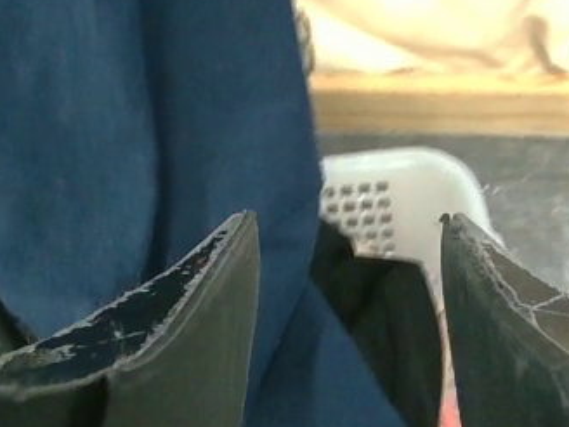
Q1. Determine the distance from the surface at <14, 217> to the surface at <103, 132>.
A: 7.2 cm
B: 3.5 cm
C: 14.6 cm
D: 29.6 cm
A1. B

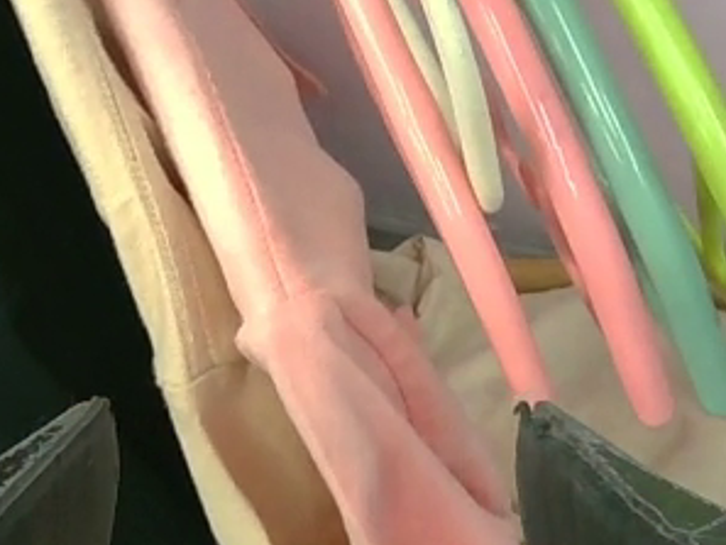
Q2. Determine the distance from the surface at <79, 37> to the surface at <367, 186>.
A: 132.4 cm
B: 52.9 cm
C: 83.6 cm
A2. B

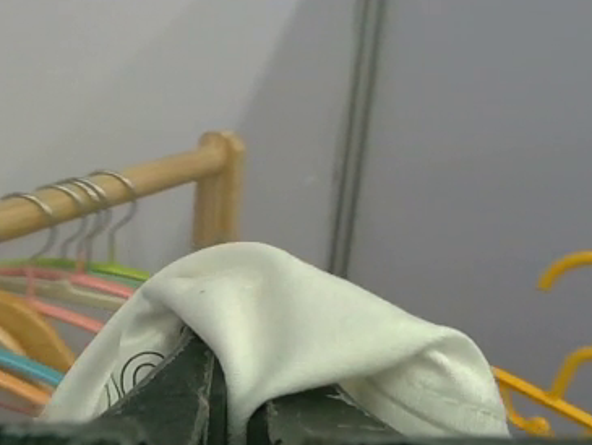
Q3. Determine the distance from the surface at <180, 181> to the surface at <489, 179>.
A: 92.7 cm
B: 189.3 cm
C: 45.4 cm
D: 22.2 cm
A3. C

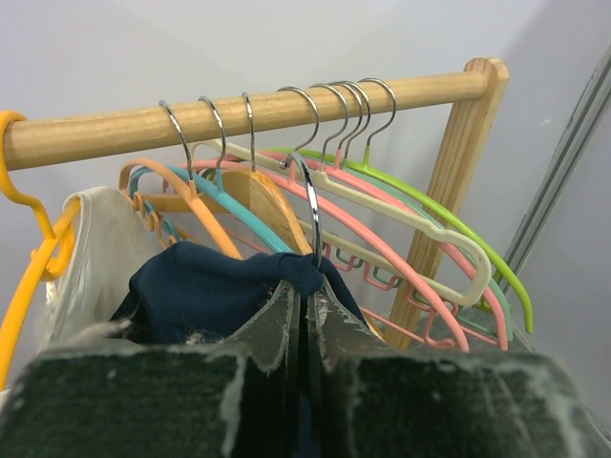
Q4. Determine the distance from the surface at <88, 260> to the surface at <269, 67>.
A: 45.8 cm
B: 29.5 cm
A4. B

